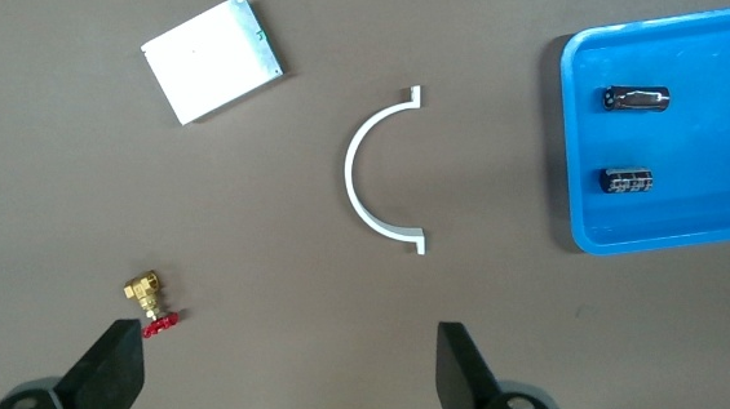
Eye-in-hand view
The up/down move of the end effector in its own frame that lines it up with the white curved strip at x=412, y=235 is 6 cm down.
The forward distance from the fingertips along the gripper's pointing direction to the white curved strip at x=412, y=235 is 43 cm.
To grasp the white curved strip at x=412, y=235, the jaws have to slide right.
